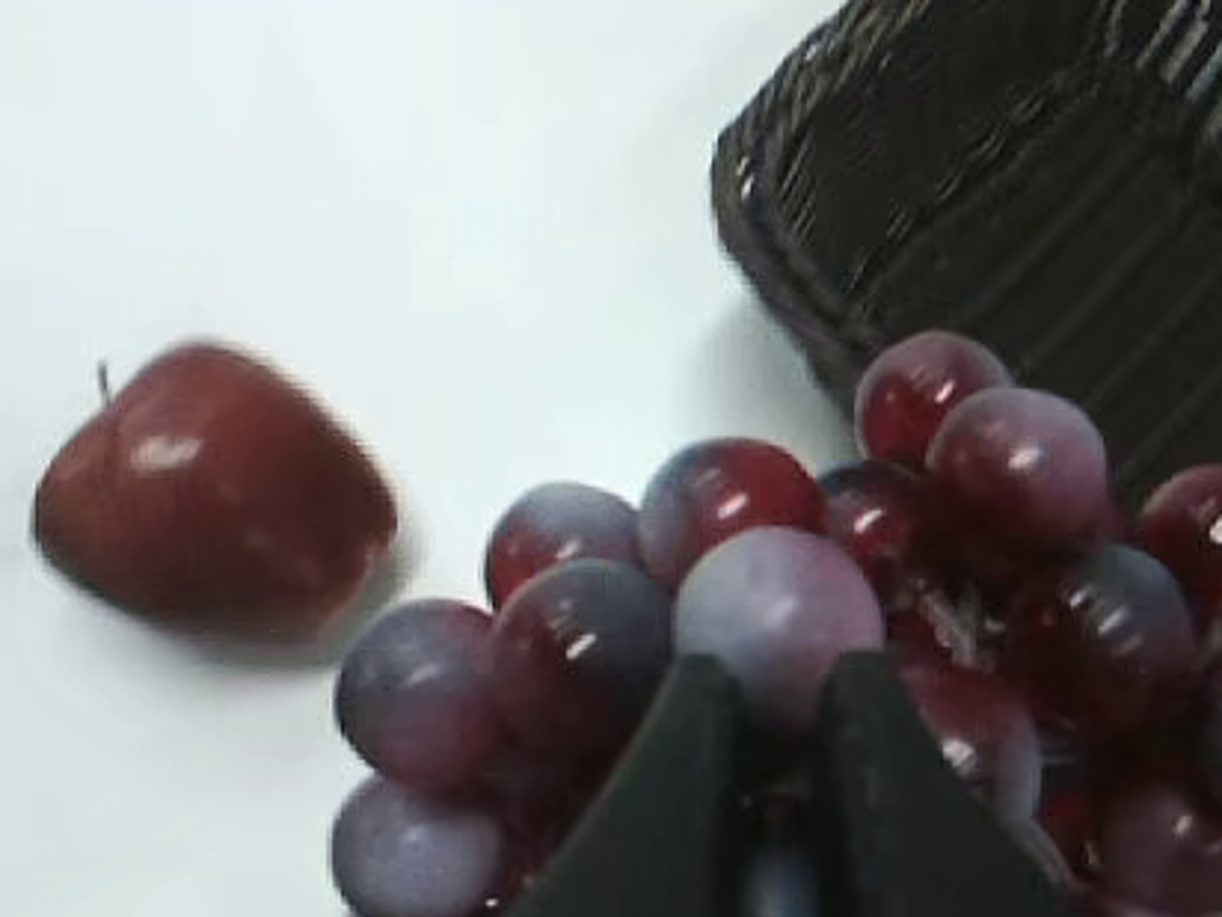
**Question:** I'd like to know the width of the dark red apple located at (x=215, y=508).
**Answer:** 7.7 centimeters

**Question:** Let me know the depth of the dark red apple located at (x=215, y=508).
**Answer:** 35.6 centimeters

